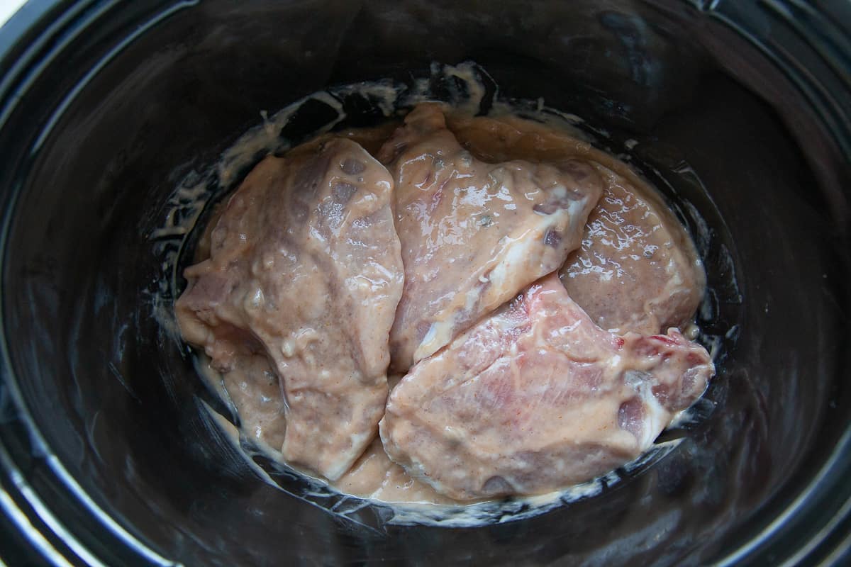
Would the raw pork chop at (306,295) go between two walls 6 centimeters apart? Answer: no
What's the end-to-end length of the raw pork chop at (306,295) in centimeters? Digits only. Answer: 14.5
